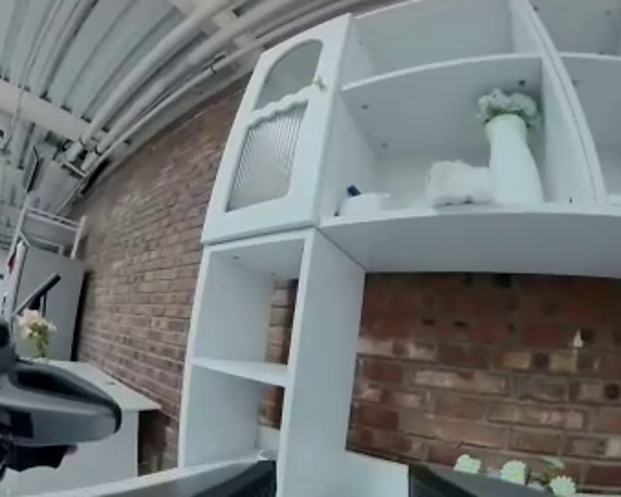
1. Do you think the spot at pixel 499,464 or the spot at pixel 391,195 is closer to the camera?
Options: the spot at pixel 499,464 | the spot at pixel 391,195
the spot at pixel 499,464
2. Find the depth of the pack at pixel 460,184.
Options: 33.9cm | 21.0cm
33.9cm
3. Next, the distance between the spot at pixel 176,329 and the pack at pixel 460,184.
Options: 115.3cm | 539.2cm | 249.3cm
115.3cm
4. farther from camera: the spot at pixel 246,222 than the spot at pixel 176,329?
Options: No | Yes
No
